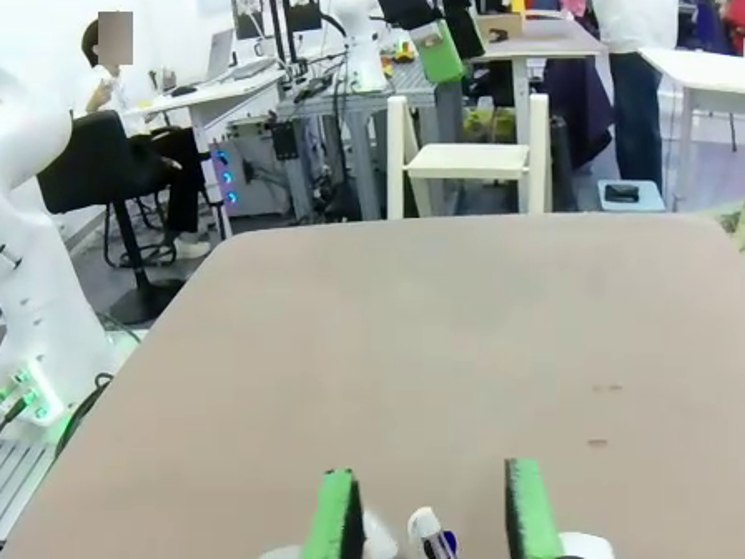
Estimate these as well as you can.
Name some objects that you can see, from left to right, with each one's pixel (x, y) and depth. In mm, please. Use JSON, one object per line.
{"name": "black office chair", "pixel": [98, 165], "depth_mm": 1904}
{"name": "white table", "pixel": [208, 107], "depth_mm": 2012}
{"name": "laptop", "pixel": [222, 44], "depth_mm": 2322}
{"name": "cardboard box", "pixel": [511, 24], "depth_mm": 2083}
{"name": "white chair", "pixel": [527, 165], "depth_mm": 1449}
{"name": "white table", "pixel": [546, 39], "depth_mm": 2061}

